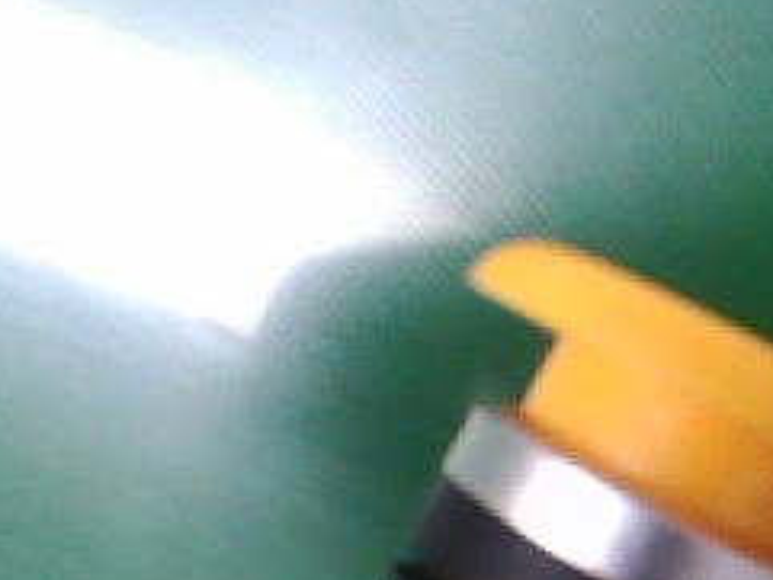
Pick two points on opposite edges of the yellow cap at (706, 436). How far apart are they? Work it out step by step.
Real size ~ 1.2 cm
Endpoints: (670, 511), (757, 336)
Size in pixels = sqrt((757 - 670)**2 + (511 - 336)**2) = 195 px
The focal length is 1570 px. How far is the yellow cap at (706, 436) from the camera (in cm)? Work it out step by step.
Distance from the camera = focal length * real size / size in pixels = 1570 * 1.2 / 195 = 9.7 cm
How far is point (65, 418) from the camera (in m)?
0.140
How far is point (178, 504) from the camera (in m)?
0.141
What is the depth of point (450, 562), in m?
0.105
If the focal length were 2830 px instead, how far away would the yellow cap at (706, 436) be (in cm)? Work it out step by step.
Distance from the camera = focal length * real size / size in pixels = 2830 * 1.2 / 195 = 17.4 cm
